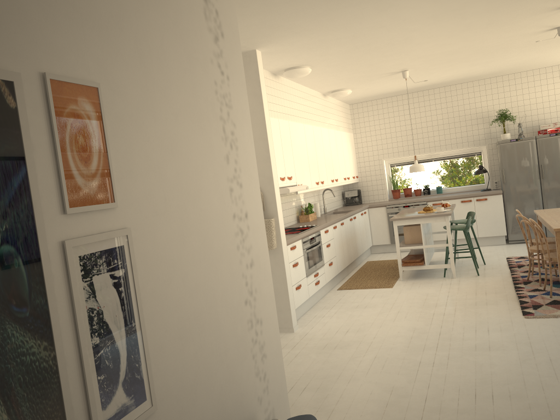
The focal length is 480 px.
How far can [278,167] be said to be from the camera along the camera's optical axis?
5.79m

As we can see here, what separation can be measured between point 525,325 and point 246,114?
12.0ft

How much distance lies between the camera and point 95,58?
1.12m

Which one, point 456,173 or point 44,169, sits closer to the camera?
point 44,169

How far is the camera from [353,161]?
9.35 meters

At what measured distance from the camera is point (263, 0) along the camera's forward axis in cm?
360

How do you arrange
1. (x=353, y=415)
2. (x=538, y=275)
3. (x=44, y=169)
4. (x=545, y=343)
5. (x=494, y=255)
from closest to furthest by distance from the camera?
(x=44, y=169) → (x=353, y=415) → (x=545, y=343) → (x=538, y=275) → (x=494, y=255)

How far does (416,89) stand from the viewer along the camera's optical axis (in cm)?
875

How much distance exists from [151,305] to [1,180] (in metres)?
0.49

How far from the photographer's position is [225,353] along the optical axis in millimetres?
1509

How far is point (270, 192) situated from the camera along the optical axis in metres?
4.94

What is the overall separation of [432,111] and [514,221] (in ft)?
8.04

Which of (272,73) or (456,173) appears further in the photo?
(456,173)

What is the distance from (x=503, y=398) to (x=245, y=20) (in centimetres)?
335

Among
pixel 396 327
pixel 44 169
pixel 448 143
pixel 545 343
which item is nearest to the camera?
pixel 44 169

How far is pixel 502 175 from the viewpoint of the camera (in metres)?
8.16

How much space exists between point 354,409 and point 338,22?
3.21m

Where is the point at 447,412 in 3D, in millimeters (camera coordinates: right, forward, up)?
(1029, 2986, -1270)

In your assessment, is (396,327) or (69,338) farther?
(396,327)

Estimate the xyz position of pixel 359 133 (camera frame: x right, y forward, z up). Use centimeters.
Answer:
(155, 953, 144)

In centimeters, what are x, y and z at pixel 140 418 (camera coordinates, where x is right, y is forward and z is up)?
(-32, 112, -49)

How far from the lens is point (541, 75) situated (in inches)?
325

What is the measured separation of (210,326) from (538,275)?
5.07 m
